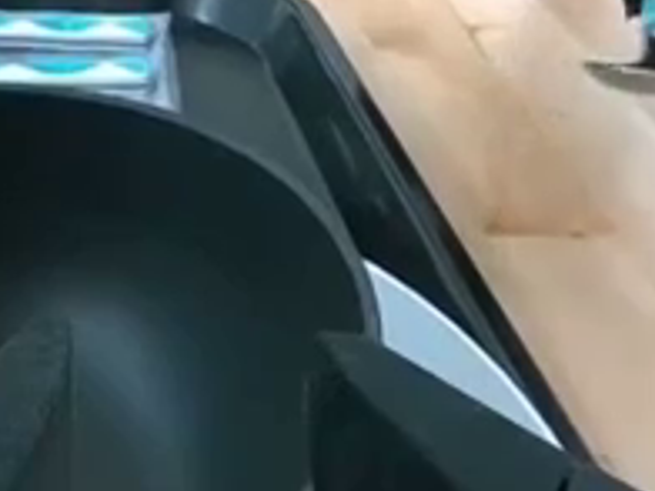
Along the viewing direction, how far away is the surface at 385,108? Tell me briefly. Roughly 431 millimetres.
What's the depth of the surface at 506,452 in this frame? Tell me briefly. Maybe 82 millimetres.
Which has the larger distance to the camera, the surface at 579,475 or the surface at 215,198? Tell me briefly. Farther: the surface at 215,198
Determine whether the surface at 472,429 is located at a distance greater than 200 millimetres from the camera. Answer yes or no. no
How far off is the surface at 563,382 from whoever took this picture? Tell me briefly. About 316 millimetres.
